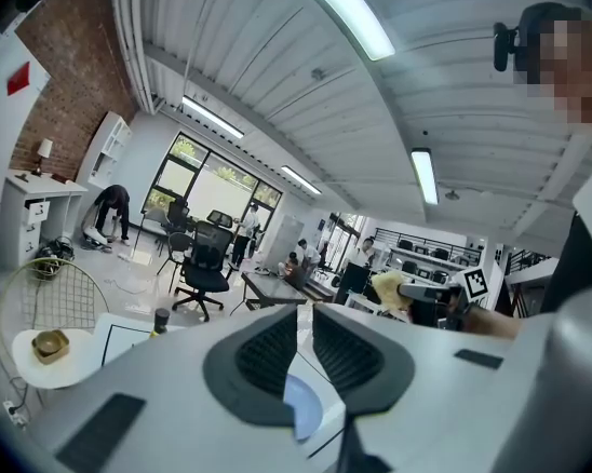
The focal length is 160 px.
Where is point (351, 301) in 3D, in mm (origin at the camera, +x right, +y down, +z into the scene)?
(971, 1166, 2705)

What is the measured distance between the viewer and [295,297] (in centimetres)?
183.3

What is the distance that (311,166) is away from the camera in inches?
127.94

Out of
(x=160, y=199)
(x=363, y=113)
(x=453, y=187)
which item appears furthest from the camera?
(x=160, y=199)

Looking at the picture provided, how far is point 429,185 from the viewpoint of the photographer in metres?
1.70

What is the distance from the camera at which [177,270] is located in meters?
2.37

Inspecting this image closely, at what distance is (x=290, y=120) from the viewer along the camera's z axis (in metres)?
2.20

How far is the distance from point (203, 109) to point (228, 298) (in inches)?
116.77

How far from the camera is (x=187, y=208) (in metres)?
3.59

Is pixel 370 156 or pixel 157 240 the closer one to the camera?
pixel 370 156

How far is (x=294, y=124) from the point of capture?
7.484 feet

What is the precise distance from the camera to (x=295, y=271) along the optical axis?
13.291 ft

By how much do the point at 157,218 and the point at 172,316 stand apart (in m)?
2.03

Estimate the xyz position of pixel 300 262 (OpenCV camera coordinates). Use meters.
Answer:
(0.135, 0.750, 4.585)

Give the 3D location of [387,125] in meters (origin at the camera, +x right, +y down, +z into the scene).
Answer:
(1.107, -1.343, 1.569)

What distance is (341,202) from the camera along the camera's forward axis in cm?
443.3

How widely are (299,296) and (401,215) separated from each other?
11.281 feet

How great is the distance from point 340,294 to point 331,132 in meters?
2.66

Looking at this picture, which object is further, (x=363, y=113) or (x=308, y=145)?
(x=308, y=145)

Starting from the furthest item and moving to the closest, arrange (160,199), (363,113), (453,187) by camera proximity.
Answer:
(160,199), (453,187), (363,113)

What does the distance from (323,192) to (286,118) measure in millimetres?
2398

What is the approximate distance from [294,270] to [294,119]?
3.26 metres
